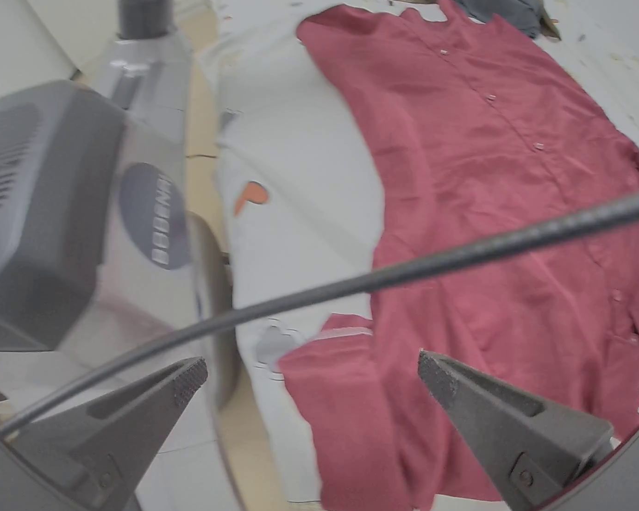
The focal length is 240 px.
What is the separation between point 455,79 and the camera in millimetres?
247

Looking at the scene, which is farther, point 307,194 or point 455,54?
point 455,54

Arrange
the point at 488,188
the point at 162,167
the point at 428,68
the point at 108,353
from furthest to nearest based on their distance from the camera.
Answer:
the point at 428,68, the point at 488,188, the point at 162,167, the point at 108,353

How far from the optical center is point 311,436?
0.153m

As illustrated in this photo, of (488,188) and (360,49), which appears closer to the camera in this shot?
(488,188)

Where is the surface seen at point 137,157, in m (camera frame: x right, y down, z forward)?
(-0.123, -0.065, 0.129)

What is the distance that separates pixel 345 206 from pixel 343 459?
0.195 meters

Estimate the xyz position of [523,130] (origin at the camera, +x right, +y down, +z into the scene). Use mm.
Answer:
(245, -145, 210)

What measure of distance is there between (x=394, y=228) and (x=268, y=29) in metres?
0.447

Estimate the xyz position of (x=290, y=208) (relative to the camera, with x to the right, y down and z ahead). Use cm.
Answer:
(-2.6, -4.2, 21.0)

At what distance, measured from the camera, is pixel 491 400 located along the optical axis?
5.3cm

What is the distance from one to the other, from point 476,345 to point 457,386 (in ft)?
0.319

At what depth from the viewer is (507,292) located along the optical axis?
0.151 metres

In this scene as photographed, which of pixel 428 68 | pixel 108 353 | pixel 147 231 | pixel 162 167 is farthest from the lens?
pixel 428 68

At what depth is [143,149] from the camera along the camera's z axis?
0.452ft

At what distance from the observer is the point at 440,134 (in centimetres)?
21.8

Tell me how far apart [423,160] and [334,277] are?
12.1 cm

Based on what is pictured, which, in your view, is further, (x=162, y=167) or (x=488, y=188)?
(x=488, y=188)

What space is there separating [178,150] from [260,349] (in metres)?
0.189

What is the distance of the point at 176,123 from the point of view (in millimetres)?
199

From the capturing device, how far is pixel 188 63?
0.255 m

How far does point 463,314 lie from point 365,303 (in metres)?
0.071

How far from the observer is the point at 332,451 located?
141 mm
